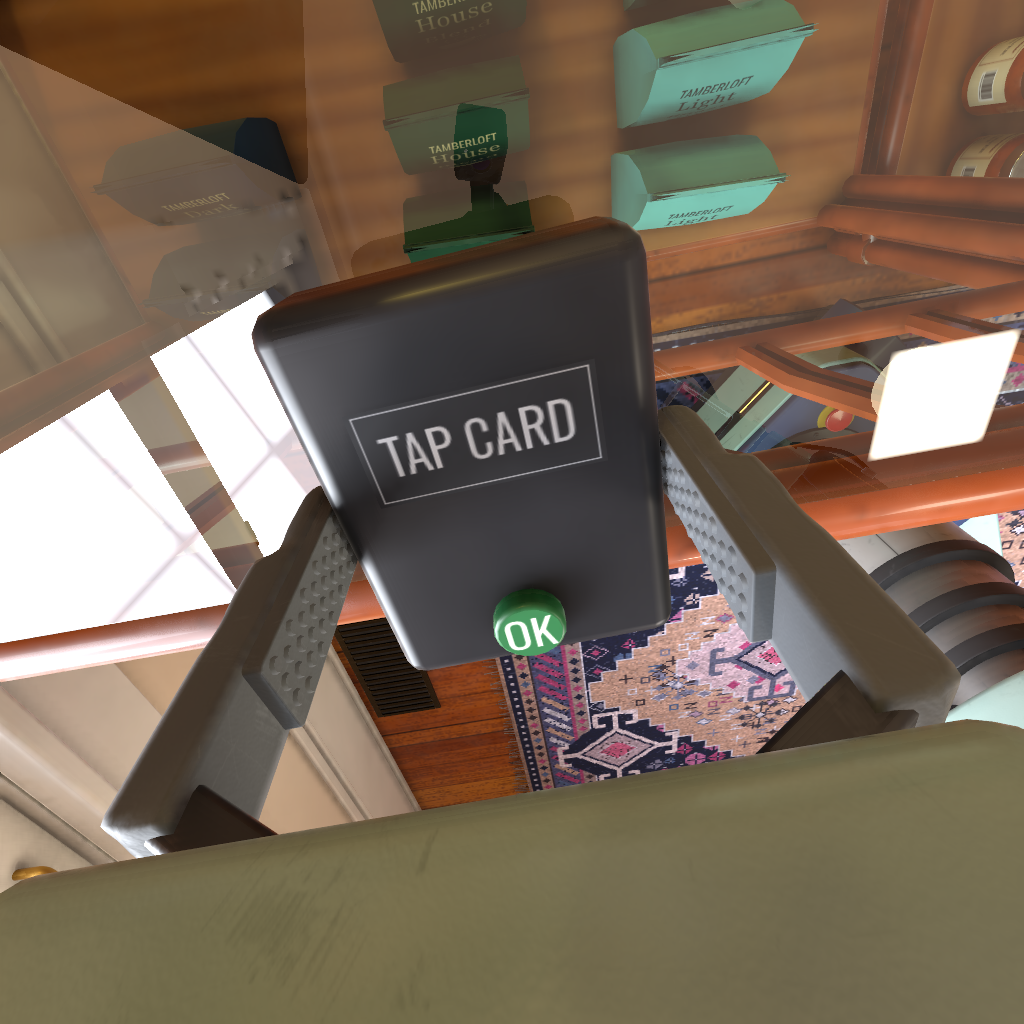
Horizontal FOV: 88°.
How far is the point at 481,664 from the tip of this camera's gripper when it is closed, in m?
1.218

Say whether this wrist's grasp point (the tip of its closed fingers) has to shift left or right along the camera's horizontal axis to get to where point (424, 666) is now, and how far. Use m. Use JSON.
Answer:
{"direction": "left", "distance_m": 0.021}

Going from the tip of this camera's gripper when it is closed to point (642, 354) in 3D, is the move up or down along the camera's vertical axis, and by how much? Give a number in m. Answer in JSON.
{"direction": "up", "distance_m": 0.019}

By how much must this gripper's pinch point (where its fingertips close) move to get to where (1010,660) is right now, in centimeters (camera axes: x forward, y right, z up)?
(30.4, 42.2, -13.5)

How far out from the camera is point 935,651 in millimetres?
59

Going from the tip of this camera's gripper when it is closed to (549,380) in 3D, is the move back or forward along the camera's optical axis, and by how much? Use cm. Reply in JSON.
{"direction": "back", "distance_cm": 3.4}

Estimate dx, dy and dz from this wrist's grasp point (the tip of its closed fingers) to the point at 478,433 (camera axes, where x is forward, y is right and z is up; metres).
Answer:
(-0.029, -0.003, 0.005)

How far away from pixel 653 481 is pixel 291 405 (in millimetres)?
76

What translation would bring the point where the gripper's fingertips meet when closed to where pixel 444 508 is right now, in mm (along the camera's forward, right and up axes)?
(-19, -12, -10)

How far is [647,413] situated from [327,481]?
6.8 centimetres

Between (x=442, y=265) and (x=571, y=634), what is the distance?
9.3 cm

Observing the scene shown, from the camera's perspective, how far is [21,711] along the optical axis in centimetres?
49.2

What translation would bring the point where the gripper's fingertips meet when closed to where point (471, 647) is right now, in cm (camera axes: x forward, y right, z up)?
(0.5, -0.7, -4.7)

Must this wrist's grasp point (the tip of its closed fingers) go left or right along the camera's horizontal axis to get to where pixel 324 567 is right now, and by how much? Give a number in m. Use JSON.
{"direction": "left", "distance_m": 0.036}

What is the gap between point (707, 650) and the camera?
129.2 centimetres

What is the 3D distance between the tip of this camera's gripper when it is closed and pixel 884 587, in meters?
0.549

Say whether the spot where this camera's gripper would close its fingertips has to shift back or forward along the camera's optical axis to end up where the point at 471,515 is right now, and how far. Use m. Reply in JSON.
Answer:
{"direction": "back", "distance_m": 0.018}

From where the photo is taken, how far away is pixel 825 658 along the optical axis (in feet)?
0.216

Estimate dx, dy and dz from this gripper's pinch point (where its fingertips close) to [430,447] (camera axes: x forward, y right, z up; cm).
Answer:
(-2.8, -1.3, 0.2)

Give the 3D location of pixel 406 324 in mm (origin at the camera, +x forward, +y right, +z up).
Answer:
(93, -19, 34)
